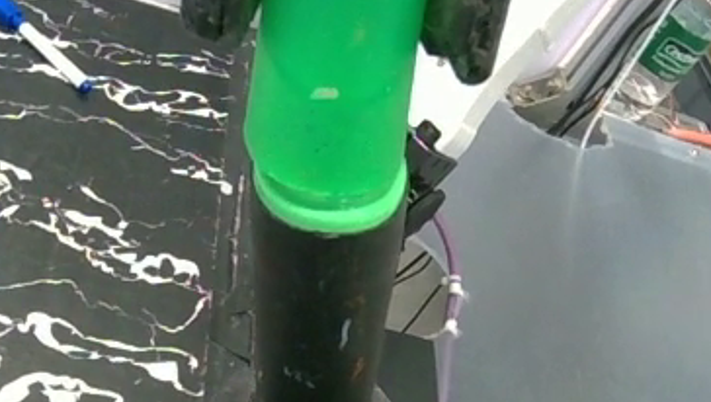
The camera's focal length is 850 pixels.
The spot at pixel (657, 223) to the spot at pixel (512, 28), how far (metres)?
0.417

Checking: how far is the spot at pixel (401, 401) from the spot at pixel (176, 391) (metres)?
0.151

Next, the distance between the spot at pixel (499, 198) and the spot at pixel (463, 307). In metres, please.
0.141

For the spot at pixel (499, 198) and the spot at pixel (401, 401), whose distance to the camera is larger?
spot at pixel (499, 198)

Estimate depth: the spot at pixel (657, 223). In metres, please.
0.818

